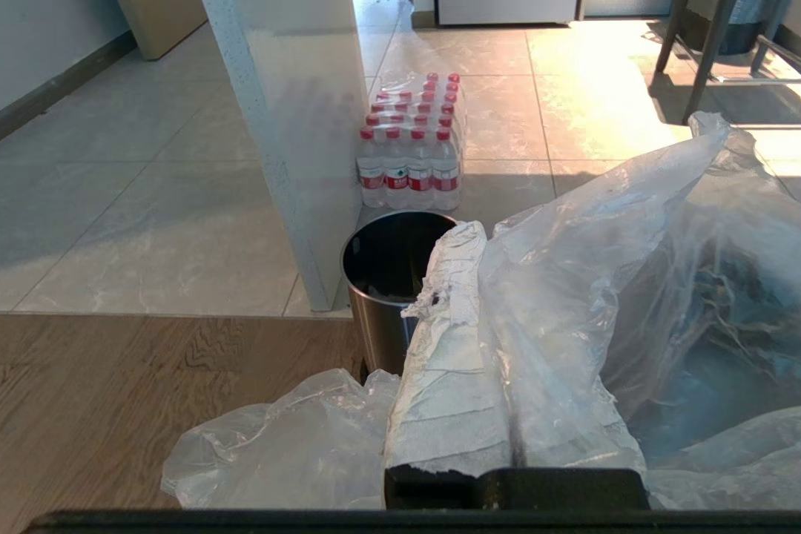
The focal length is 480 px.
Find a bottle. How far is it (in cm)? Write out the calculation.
Pixel: (369, 150)
Endpoints: (366, 126), (375, 207)
Span in the image = √((375 - 366)² + (207 - 126)²) = 81 px
Real span ≈ 20.8 cm
Distance = focal length × real span / span in the image = 480 × 20.8 / 81 = 123.3 cm
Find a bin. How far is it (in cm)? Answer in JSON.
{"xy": [389, 247], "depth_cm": 78.9}
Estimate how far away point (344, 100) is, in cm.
107.8
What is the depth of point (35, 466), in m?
0.792
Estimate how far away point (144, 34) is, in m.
2.021
